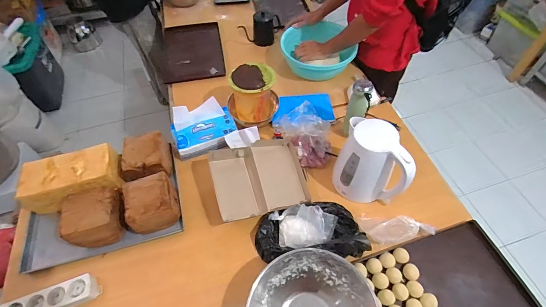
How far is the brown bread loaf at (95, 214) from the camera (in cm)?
75.2
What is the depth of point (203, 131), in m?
0.86
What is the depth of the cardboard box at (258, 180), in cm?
84.3
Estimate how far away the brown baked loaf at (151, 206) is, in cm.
77.6
